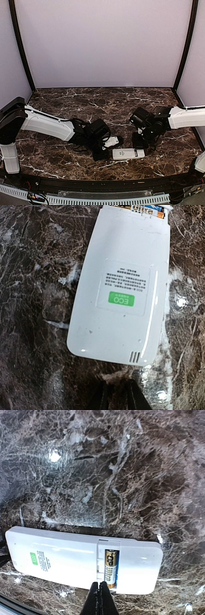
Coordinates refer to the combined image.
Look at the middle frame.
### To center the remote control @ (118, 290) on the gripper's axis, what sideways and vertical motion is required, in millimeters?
left by 0 millimetres, then up by 62 millimetres

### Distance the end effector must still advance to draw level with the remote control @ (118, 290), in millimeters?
18 millimetres

